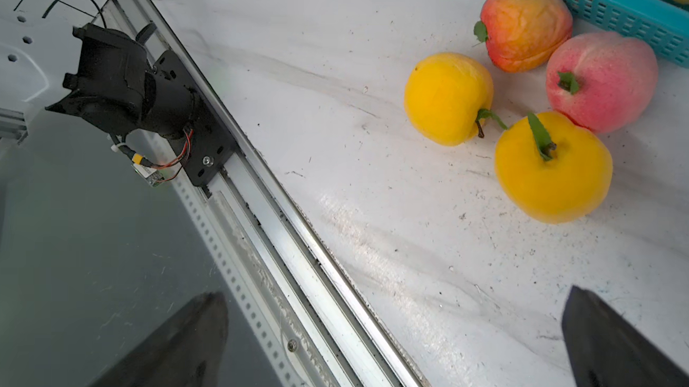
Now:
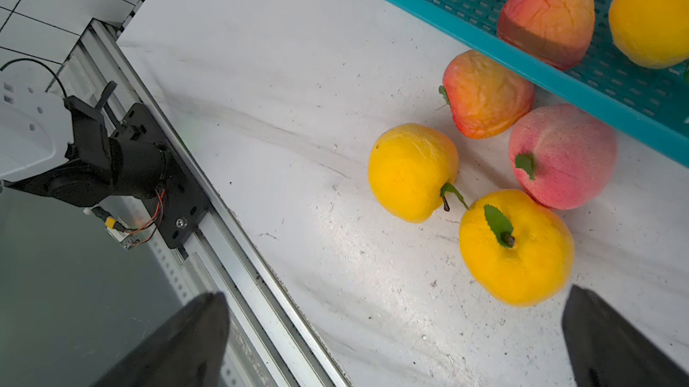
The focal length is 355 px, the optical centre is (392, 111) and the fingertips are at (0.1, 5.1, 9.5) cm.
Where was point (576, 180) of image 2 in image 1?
[618, 93]
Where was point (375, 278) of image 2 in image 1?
[402, 212]
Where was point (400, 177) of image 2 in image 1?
[440, 93]
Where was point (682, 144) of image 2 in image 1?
out of view
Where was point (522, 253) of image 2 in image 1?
[562, 163]
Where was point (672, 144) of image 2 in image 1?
out of view
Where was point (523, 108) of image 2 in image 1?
[561, 38]
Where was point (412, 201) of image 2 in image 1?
[450, 118]
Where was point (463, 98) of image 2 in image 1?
[503, 23]
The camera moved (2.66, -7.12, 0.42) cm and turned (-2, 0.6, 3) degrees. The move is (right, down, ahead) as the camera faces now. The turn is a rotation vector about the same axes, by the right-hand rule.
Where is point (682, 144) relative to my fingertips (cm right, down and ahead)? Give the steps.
Match in image 1: out of view, so can't triangulate
Estimated depth ~ 19.3 cm
Right of the camera = (x - centre x) * depth / focal length = (682 - 392) * 19.3 / 355 = 15.8 cm
Down from the camera = (y - centre y) * depth / focal length = (144 - 111) * 19.3 / 355 = 1.8 cm
From the fingertips = (right, down, depth) - fingertips = (15.8, 1.8, 19.3) - (0.1, 5.1, 9.5) = (15.7, -3.3, 9.8) cm
Between the fingers? no
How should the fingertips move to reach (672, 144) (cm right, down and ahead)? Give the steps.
Match in image 1: out of view, so can't triangulate
Estimated depth ~ 19.5 cm
Right of the camera ~ 15.5 cm
Down from the camera ~ 1.7 cm
From the fingertips = (right, down, depth) - fingertips = (15.5, 1.7, 19.5) - (0.1, 5.1, 9.5) = (15.4, -3.4, 10.0) cm
Between the fingers? no
